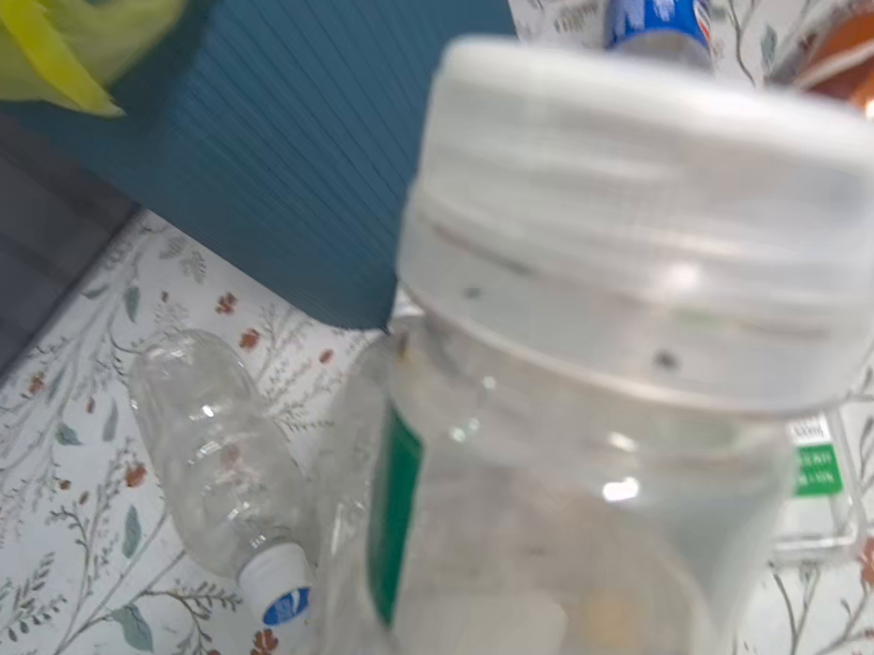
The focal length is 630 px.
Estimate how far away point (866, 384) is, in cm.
26.2
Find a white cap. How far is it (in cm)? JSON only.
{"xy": [278, 577], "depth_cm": 28.5}
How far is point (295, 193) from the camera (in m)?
0.260
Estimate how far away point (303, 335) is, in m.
0.396
